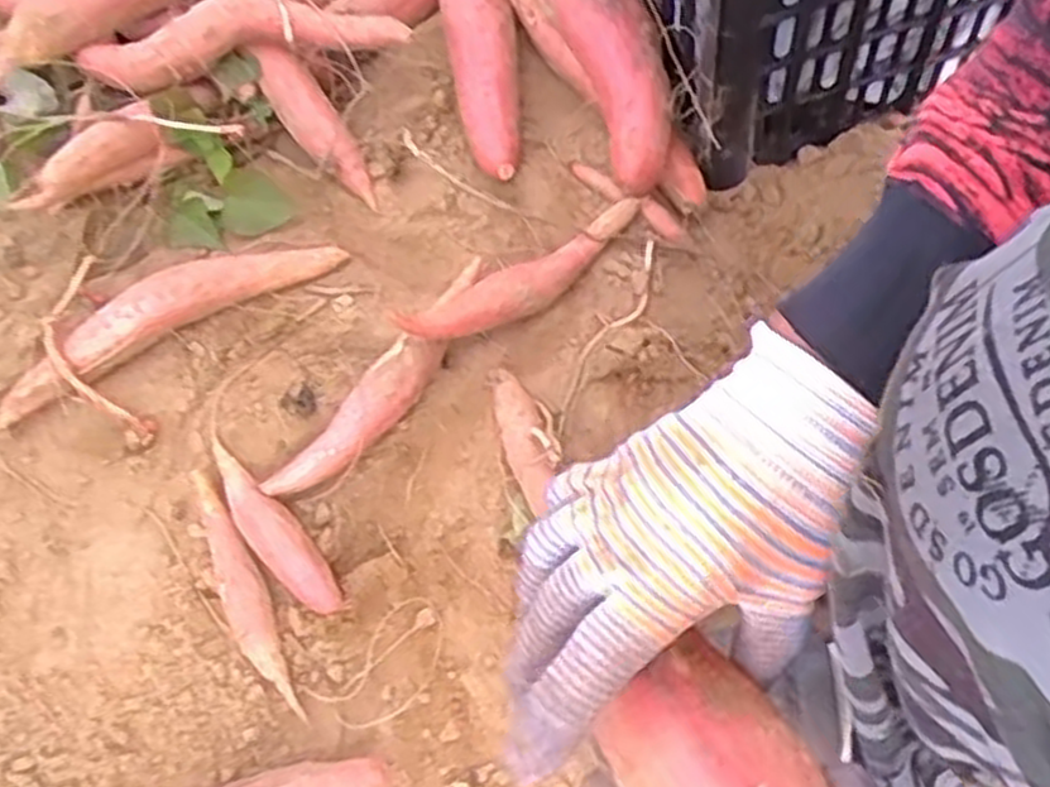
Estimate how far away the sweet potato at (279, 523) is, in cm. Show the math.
Endpoints: (211, 441), (335, 613)
Actual size ~ 12.2 cm
Apparent size = sqrt((335 - 211)**2 + (613 - 441)**2) = 212 px
Focal length ~ 970 px
Distance from the camera = focal length * actual size / apparent size = 970 * 12.2 / 212 = 55.8 cm
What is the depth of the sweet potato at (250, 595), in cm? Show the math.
Endpoints: (196, 470), (305, 719)
Actual size ~ 15.1 cm
Apparent size = sqrt((305 - 196)**2 + (719 - 470)**2) = 272 px
Distance from the camera = focal length * actual size / apparent size = 970 * 15.1 / 272 = 53.8 cm
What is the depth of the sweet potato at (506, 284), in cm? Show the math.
Endpoints: (405, 332), (640, 205)
Actual size ~ 17.3 cm
Apparent size = sqrt((640 - 405)**2 + (332 - 205)**2) = 267 px
Distance from the camera = focal length * actual size / apparent size = 970 * 17.3 / 267 = 62.9 cm
